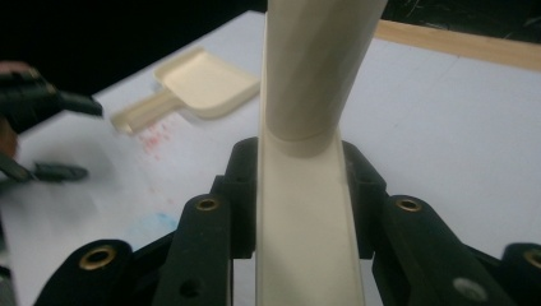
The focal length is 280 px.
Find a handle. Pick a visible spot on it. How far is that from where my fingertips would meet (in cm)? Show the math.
Where the fingertips would meet: at (292, 169), depth ~ 11.2 cm
Handle: at (132, 120), depth ~ 34.0 cm
Forward = object depth - fingertip depth = 34.0 - 11.2 = 22.8 cm
Right of the fingertips ~ -17.8 cm
Down from the fingertips ~ -4.6 cm
Total distance = sqrt(forward**2 + right**2 + down**2) = sqrt(22.8**2 + (-17.8)**2 + (-4.6)**2) = 29.3 cm
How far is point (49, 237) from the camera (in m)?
0.259
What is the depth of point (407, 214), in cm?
6.8
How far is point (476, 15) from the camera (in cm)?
138.7
